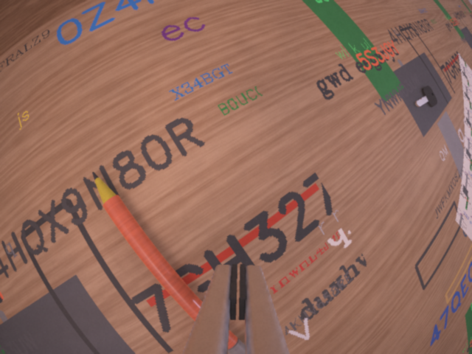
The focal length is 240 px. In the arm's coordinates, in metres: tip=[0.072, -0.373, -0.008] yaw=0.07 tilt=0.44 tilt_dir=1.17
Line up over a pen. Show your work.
Pen: at (155, 258)
Where the gripper would land: (230, 265)
Offset right in the image ≈ -0.038 m
Offset up in the image ≈ 0.004 m
Image right, in the arm's axes = (cos(yaw), sin(yaw)) = (cos(0.07), sin(0.07)) = (0.998, 0.070)
Image up, in the arm's axes = (-sin(yaw), cos(yaw)) = (-0.070, 0.998)
Move = offset right × image right + offset up × image up = -0.038 × (0.998, 0.070) + 0.004 × (-0.070, 0.998) = (-0.038, 0.001) m
Target = tip + move = (0.072, -0.373) + (-0.038, 0.001) = (0.034, -0.372) m
Distance to move = √((-0.038)² + 0.001²) = 0.038 m
Lined up before the move (within 0.02 m)? 0.038 ≥ 0.02, so no
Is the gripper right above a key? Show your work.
Key: at (427, 97)
Where the gripper would land: (230, 265)
Offset right in the image ≈ 0.195 m
Offset up in the image ≈ 0.138 m
Image right, in the arm's axes = (cos(yaw), sin(yaw)) = (cos(0.07), sin(0.07)) = (0.998, 0.070)
Image up, in the arm's axes = (-sin(yaw), cos(yaw)) = (-0.070, 0.998)
Move = offset right × image right + offset up × image up = 0.195 × (0.998, 0.070) + 0.138 × (-0.070, 0.998) = (0.185, 0.151) m
Target = tip + move = (0.072, -0.373) + (0.185, 0.151) = (0.257, -0.222) m
Distance to move = √(0.185² + 0.151²) = 0.239 m
Lined up (within 0.02 m)? 0.239 ≥ 0.02, so no
